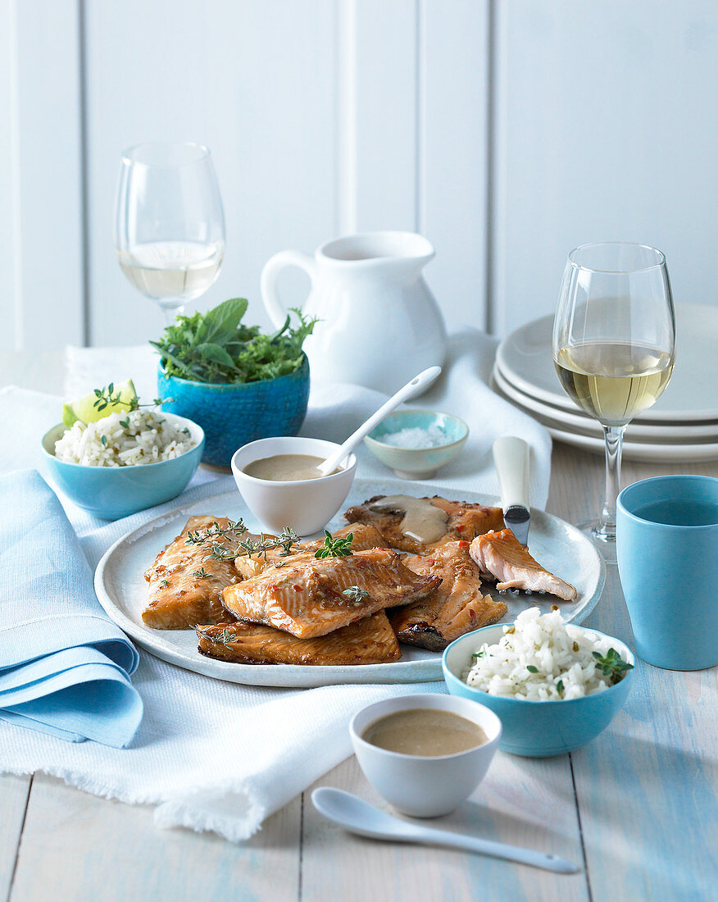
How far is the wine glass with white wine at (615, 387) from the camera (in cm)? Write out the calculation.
Opposite edges: (613, 243), (613, 541)
Actual size parallel to the image plane ≈ 20.8 cm
Size in the image = 541 − 243 = 298 px
Focal length ≈ 2010 px
Depth = focal length × actual size ÷ size in the image = 2010 × 20.8 ÷ 298 = 140.3 cm
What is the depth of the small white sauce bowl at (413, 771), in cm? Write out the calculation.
Opposite edges: (349, 732), (501, 732)
Actual size parallel to the image plane ≈ 8.8 cm
Size in the image = 501 − 349 = 152 px
Depth = focal length × actual size ÷ size in the image = 2010 × 8.8 ÷ 152 = 116.4 cm
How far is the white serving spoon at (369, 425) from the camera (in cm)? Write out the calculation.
Opposite edges: (320, 473), (437, 366)
Actual size parallel to the image plane ≈ 11.8 cm
Size in the image = √((437 − 320)² + (473 − 366)²) = 159 px
Depth = focal length × actual size ÷ size in the image = 2010 × 11.8 ÷ 159 = 149.2 cm
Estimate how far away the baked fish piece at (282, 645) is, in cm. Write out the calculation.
Opposite edges: (199, 649), (396, 636)
Actual size parallel to the image plane ≈ 12.8 cm
Size in the image = √((396 − 199)² + (649 − 636)²) = 197 px
Depth = focal length × actual size ÷ size in the image = 2010 × 12.8 ÷ 197 = 130.6 cm
